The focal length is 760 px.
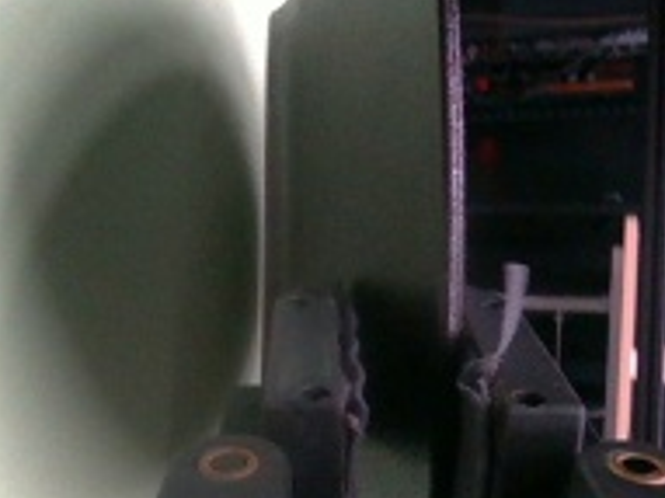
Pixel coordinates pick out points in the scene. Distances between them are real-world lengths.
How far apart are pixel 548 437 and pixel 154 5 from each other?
0.630 feet

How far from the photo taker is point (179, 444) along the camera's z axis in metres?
0.241

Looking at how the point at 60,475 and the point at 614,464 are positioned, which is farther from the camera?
the point at 60,475

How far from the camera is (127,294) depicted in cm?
21.7

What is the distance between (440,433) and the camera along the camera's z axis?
8.9 centimetres

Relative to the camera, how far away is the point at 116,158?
8.37 inches

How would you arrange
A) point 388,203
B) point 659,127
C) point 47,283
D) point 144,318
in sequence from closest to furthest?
point 388,203 → point 47,283 → point 144,318 → point 659,127

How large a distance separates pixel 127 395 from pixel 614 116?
2.082 meters

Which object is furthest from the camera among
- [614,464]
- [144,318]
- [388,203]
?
[144,318]

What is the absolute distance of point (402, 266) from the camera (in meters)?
0.105

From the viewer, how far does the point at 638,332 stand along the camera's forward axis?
1.321 meters

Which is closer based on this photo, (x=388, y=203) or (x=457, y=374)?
(x=457, y=374)

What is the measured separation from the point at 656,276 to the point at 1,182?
4.283ft

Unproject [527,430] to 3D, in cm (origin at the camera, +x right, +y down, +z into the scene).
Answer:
(2.0, 1.9, 7.8)

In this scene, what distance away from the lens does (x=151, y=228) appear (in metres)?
0.228

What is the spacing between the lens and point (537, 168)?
6.802 feet

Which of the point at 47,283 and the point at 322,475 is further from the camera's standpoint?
the point at 47,283

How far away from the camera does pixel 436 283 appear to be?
9.2 cm

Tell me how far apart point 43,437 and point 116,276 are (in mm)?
49

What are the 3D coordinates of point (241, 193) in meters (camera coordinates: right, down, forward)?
(-0.033, -0.020, 0.277)

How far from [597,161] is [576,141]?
0.336 ft

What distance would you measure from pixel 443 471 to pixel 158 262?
0.158 metres

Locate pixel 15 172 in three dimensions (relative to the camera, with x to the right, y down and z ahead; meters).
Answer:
(-0.075, -0.018, 0.179)
